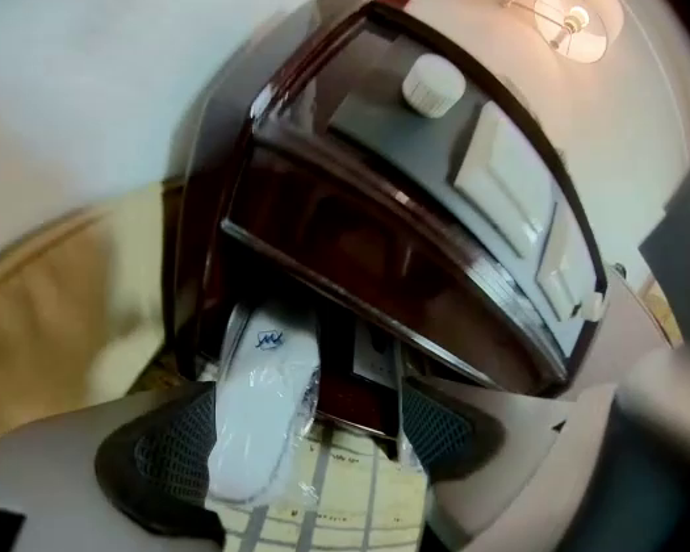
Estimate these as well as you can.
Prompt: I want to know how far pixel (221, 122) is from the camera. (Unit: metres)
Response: About 0.08 meters.

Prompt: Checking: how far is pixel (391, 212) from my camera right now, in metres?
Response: 0.11 meters, roughly.

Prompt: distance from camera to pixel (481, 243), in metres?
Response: About 0.12 meters.

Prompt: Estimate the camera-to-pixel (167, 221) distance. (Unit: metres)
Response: Maybe 0.13 meters.

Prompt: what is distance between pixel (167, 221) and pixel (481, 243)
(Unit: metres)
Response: ~0.24 meters

